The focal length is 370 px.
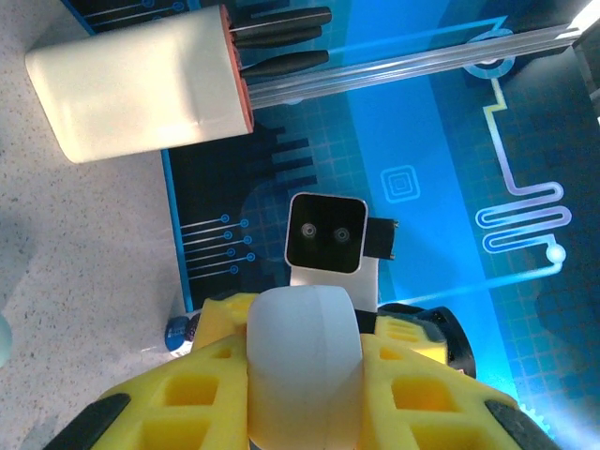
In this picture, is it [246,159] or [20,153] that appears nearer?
[20,153]

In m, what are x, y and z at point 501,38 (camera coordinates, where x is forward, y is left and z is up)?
(0.802, -0.447, 0.412)

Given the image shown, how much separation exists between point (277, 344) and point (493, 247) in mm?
806

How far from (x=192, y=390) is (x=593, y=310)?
0.94 m

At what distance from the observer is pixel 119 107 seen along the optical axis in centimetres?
37.2

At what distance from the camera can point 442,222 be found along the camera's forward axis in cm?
77.5

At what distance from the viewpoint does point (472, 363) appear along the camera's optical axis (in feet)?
0.78

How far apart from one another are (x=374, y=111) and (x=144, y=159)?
493 millimetres

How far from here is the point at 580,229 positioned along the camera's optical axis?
77.3 centimetres

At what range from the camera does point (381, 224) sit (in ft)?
0.67

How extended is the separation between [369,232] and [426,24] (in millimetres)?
687

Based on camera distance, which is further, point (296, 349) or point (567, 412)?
point (567, 412)

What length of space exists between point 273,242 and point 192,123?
41.4cm

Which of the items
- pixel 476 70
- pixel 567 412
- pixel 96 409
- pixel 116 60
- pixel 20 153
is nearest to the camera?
pixel 96 409

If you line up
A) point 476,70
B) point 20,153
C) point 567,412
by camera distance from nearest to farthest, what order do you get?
point 20,153
point 567,412
point 476,70

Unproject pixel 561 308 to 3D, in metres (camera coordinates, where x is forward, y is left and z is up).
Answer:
(0.749, -0.542, -0.175)

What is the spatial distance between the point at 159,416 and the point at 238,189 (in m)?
0.74

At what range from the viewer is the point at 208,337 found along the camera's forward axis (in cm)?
12.9

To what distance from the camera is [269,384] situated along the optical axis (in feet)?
0.24

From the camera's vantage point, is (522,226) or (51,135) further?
(522,226)

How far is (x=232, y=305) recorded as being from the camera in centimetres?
14.6

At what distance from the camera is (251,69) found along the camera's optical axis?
42.8 centimetres

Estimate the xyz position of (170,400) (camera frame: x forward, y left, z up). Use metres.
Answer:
(0.071, 0.025, -0.034)
